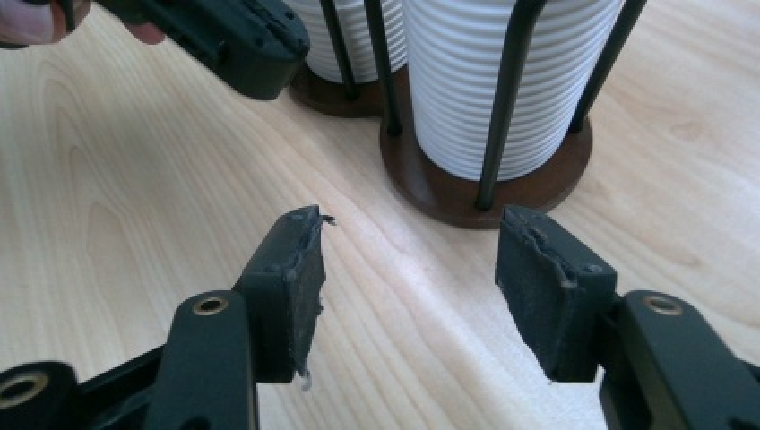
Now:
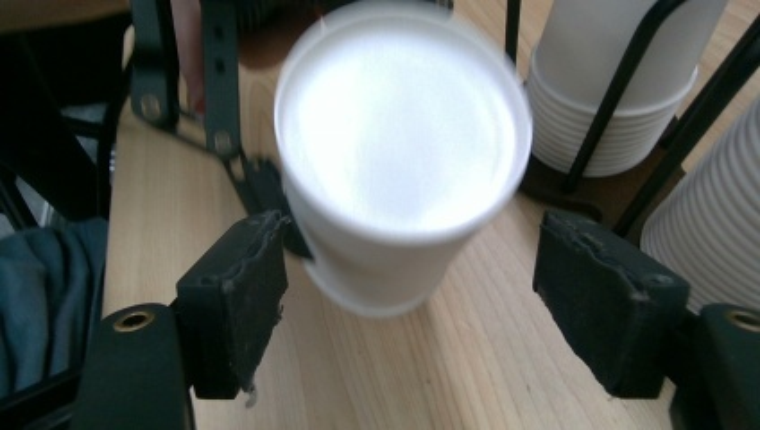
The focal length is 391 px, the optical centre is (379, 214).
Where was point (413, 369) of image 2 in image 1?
hidden
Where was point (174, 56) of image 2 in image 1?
out of view
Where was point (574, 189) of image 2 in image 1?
[356, 96]
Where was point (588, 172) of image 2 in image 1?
[366, 78]
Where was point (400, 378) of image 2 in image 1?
hidden
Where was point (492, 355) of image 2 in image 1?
hidden
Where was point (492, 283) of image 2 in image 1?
[299, 203]
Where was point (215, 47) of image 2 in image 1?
out of view
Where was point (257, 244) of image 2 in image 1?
on the gripper
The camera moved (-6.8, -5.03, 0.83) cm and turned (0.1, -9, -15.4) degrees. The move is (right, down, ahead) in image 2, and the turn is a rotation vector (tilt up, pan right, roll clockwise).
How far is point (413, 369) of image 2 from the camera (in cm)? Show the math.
Same point in image 1: hidden, so can't triangulate
Estimated depth ≈ 19.5 cm
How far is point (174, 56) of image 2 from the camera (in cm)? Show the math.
Same point in image 1: out of view, so can't triangulate
Estimated depth ≈ 14.0 cm
